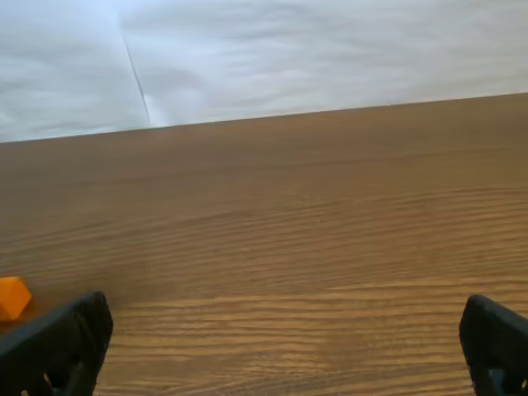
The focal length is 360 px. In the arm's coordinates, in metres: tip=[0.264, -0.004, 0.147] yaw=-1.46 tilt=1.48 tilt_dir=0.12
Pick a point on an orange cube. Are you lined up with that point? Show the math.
Orange cube: pixel (1, 298)
Spot straight below the gripper: below the image
Offset right in the image ≈ -0.251 m
Offset up in the image ≈ 0.134 m
Image right, in the arm's axes = (cos(yaw), sin(yaw)) = (cos(-1.46), sin(-1.46)) = (0.111, -0.994)
Image up, in the arm's axes = (-sin(yaw), cos(yaw)) = (0.994, 0.111)
Move = offset right × image right + offset up × image up = -0.251 × (0.111, -0.994) + 0.134 × (0.994, 0.111) = (0.105, 0.264) m
New position = tip + move = (0.264, -0.004) + (0.105, 0.264) = (0.369, 0.260) m
Length of the move = √(0.105² + 0.264²) = 0.284 m
Lined up (within 0.02 m)? 0.284 ≥ 0.02, so no
